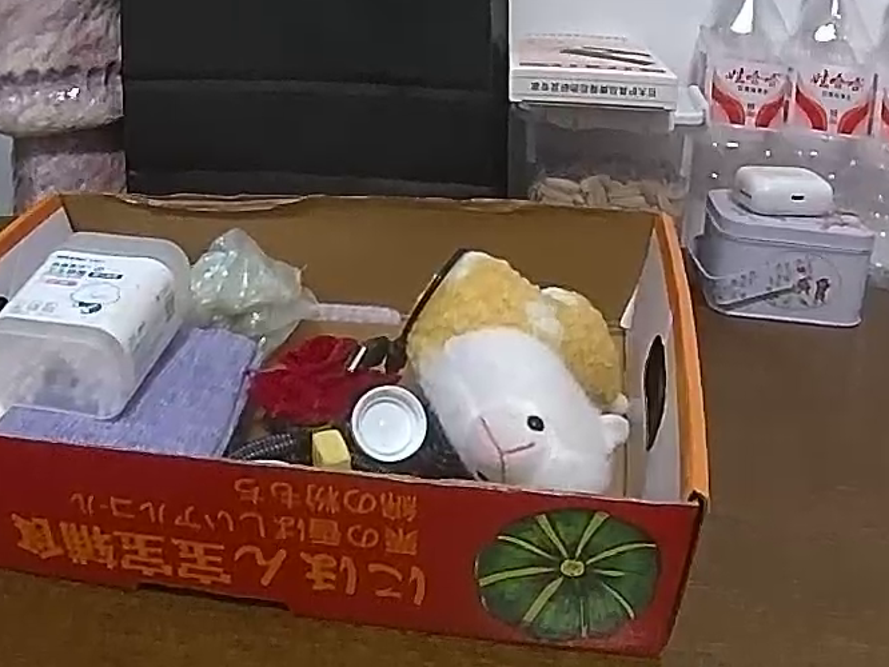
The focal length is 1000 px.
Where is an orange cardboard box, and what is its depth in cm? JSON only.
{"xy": [387, 551], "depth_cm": 31.8}
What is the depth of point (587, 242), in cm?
47.1
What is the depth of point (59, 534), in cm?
35.4
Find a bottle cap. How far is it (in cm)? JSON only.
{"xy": [387, 424], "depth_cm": 40.0}
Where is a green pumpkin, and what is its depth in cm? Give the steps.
Position in the image: (565, 575)
Edges: (476, 584), (658, 565)
Apparent span = sqrt((658 - 476)^2 + (584 - 565)^2) = 183 px
True span ≈ 5.9 cm
Distance = focal length * true span / apparent span = 1000 * 5.9 / 183 = 32.2 cm
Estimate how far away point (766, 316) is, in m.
0.571
